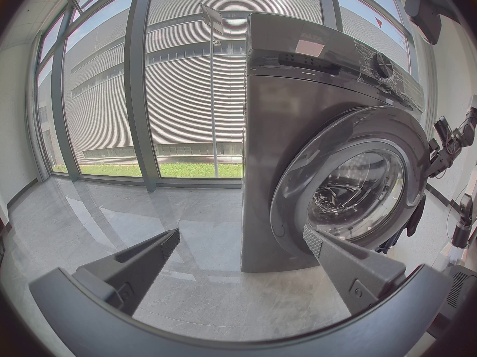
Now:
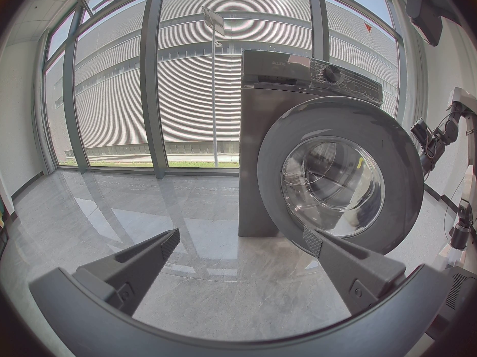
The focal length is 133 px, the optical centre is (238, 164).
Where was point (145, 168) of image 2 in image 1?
[136, 178]
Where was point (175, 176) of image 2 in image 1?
[168, 188]
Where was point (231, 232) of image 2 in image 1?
[232, 264]
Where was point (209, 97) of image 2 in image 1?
[207, 98]
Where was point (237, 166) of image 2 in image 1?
[238, 176]
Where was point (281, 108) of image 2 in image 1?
[313, 113]
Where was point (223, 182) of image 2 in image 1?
[221, 195]
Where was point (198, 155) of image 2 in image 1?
[193, 164]
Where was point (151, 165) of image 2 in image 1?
[141, 175]
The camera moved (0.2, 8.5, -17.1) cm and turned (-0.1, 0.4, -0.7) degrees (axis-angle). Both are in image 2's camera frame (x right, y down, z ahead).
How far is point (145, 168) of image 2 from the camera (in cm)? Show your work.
In image 1: (136, 178)
Lens distortion: too large to triangulate
Depth ≈ 128.1 cm
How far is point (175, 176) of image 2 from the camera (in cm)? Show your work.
In image 1: (168, 188)
Lens distortion: too large to triangulate
Depth ≈ 126.5 cm
